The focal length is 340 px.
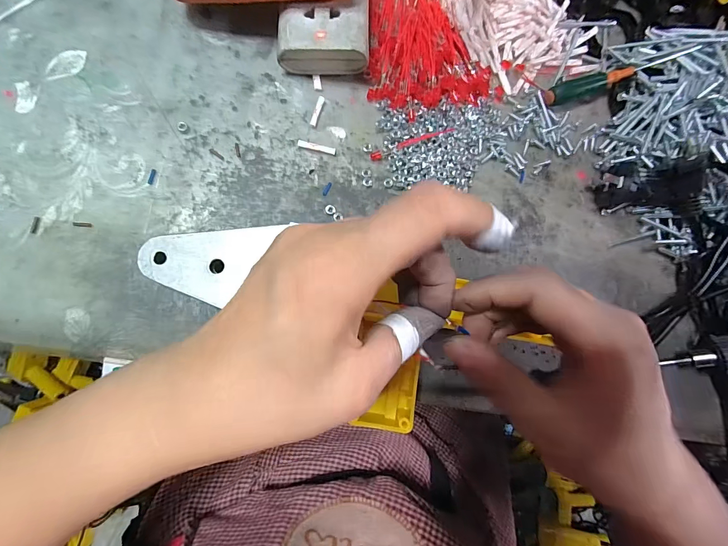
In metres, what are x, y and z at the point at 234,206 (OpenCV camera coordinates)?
(-0.091, -0.046, 0.237)

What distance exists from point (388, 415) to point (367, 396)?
0.12 meters

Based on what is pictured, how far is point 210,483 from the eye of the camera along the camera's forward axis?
1.064ft

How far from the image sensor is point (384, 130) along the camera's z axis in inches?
10.19

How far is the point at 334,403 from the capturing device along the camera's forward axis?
11.8cm

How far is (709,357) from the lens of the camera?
0.26 m

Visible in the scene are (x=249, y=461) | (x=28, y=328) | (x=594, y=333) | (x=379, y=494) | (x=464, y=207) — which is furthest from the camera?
(x=249, y=461)

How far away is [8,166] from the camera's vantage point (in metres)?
0.22

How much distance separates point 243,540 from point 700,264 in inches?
15.76

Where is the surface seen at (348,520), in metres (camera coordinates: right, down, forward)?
(-0.011, 0.175, 0.239)

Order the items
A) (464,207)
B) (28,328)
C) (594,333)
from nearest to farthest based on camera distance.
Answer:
1. (464,207)
2. (594,333)
3. (28,328)

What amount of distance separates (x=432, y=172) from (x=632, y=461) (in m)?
0.20

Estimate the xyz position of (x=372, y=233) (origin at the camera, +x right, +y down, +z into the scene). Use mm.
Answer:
(3, -12, 102)

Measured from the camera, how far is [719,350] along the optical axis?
0.826 feet

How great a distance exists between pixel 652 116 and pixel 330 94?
0.881ft

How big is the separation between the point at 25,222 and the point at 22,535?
7.01 inches

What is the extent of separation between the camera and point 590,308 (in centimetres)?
13.4

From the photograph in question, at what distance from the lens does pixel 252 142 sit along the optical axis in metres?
0.24

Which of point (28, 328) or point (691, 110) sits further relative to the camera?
point (691, 110)

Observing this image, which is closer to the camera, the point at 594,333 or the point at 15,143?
the point at 594,333

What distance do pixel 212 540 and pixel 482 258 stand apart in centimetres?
27.9

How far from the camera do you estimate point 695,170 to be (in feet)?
0.83

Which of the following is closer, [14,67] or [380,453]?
[14,67]
